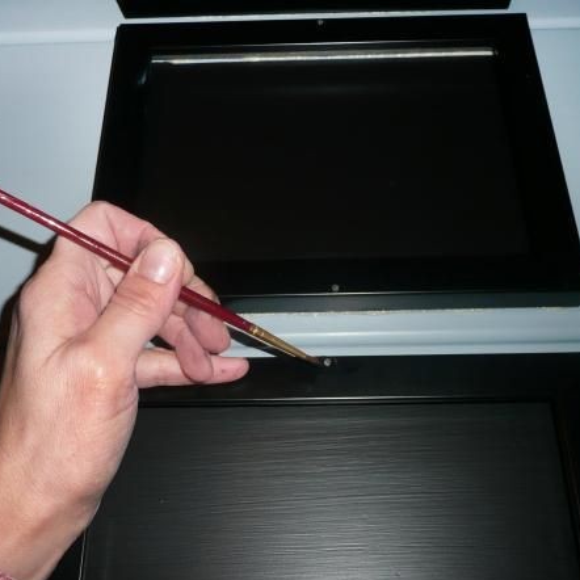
> Could you estimate how far the black wooden frame at 373,274 is from the camera? [cm] Leave out the unit.
33.7
> What distance is there between pixel 411,155 and pixel 104,437? [cm] Leave out the unit.
21.5
> Distance of pixel 25,449 from the lens? [cm] Leave out the unit.
28.4
> I want to know how far the paintbrush is from the camera. [cm] Leave out the unit.
29.1
> i need the depth for pixel 521,462
[cm] Leave out the unit.
31.7
> Where along the depth axis is pixel 411,155, counting from the camera? [cm] Leave out the unit.
37.4
> Is pixel 104,437 at less than 50 cm from the camera? Answer yes or no.
Yes
